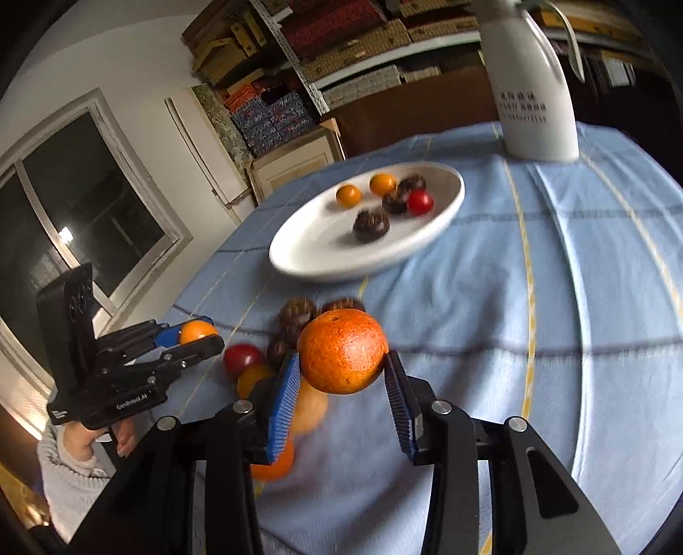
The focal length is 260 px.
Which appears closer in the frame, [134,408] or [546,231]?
[134,408]

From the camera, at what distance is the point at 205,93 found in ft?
3.64

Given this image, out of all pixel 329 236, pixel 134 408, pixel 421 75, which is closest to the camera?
pixel 134 408

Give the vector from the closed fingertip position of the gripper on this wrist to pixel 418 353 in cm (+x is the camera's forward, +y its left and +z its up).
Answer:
(5.0, -5.2, -0.8)

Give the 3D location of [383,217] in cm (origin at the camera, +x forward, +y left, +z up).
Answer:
(28.2, -4.4, 8.1)

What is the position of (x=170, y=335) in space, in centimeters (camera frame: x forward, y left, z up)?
(20.1, 15.8, -4.1)

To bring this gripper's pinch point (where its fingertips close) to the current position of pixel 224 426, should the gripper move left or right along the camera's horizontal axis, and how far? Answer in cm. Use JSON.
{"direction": "left", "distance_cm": 3.5}

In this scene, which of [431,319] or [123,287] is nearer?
[431,319]

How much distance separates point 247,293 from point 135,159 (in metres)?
1.29

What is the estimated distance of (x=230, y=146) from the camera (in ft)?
4.42

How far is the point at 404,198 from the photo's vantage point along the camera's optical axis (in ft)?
0.98

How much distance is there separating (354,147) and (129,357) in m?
1.26

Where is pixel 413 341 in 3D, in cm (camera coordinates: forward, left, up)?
(18.9, -5.2, -3.7)

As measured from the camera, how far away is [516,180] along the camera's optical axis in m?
0.27

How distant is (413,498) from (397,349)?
0.11 meters

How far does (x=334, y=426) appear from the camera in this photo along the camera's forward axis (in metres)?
0.17

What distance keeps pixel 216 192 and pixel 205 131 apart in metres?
0.40

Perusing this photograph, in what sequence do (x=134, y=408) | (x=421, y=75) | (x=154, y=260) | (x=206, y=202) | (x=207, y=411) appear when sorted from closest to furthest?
(x=134, y=408) < (x=207, y=411) < (x=421, y=75) < (x=154, y=260) < (x=206, y=202)

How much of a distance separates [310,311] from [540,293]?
0.650 ft

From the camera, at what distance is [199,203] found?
1.25 m

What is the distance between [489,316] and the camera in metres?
0.17

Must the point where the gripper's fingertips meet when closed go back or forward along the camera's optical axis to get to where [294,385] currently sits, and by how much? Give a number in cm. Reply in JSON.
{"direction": "back", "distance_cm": 2.7}

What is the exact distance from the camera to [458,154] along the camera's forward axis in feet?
1.33

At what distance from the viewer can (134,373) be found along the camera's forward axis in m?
0.14

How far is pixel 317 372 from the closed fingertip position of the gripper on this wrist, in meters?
0.02

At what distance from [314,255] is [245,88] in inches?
60.06

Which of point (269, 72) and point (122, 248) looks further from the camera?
point (269, 72)
